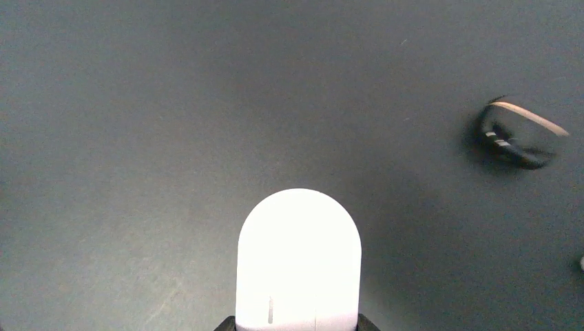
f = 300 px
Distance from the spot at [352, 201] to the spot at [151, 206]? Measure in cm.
14.5 cm.
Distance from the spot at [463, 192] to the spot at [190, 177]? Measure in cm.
19.7 cm.
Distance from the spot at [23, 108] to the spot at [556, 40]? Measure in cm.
43.3 cm.
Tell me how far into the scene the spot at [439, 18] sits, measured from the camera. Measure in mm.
245 mm.
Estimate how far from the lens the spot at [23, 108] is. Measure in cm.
24.0 cm.
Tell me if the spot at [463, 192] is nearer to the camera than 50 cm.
Yes.
